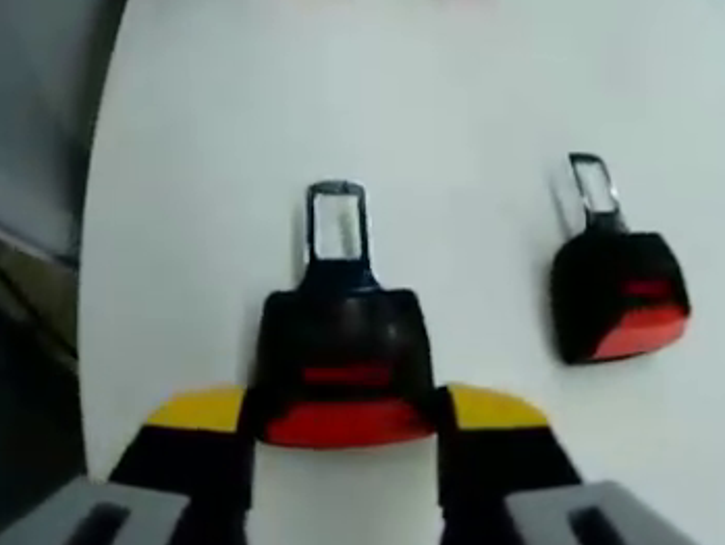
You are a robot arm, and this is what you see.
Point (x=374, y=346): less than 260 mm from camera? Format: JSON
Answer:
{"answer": true}
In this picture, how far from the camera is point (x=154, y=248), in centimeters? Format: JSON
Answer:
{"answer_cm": 14.9}
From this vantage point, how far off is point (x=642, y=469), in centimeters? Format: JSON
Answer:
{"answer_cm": 13.6}
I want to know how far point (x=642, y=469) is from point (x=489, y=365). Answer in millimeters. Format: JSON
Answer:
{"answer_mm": 84}
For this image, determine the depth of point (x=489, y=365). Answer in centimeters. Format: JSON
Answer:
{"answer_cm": 14.7}
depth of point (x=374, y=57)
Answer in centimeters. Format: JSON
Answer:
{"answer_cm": 19.4}
